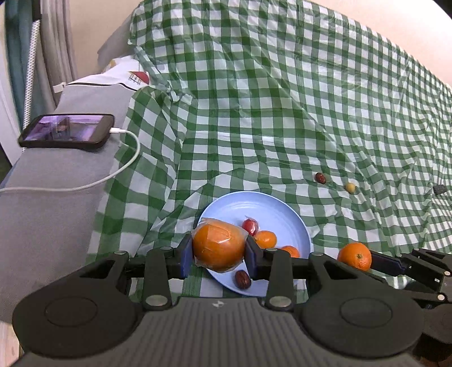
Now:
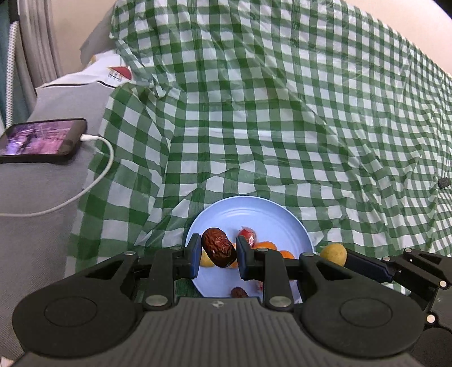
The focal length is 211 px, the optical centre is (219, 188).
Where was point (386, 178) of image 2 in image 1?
[381, 182]
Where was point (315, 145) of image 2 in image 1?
[314, 151]
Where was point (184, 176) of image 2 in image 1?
[195, 173]
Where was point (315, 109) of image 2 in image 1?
[316, 118]
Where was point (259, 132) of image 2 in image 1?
[263, 137]
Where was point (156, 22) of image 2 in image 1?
[171, 32]
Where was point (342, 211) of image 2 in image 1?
[337, 209]
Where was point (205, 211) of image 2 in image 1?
[213, 203]
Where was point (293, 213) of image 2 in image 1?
[293, 208]
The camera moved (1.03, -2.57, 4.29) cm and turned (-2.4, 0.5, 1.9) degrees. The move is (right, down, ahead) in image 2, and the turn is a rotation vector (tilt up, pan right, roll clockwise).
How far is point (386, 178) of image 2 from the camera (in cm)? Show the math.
Match in image 1: (381, 182)
Lens distortion: too large to triangulate
Depth ≈ 43.0 cm
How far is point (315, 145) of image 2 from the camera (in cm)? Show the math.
Match in image 1: (314, 151)
Lens distortion: too large to triangulate
Depth ≈ 49.0 cm
